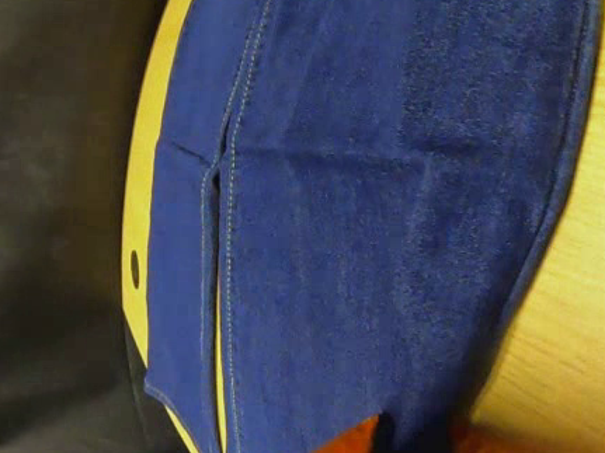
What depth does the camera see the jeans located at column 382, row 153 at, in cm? 14.4 cm
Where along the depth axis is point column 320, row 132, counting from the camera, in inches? 7.0 in
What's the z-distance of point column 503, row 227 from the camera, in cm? 10.4 cm
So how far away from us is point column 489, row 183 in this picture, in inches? 4.2 in
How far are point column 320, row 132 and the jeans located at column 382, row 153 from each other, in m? 0.043 m
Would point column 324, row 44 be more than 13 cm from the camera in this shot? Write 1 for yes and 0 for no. 1
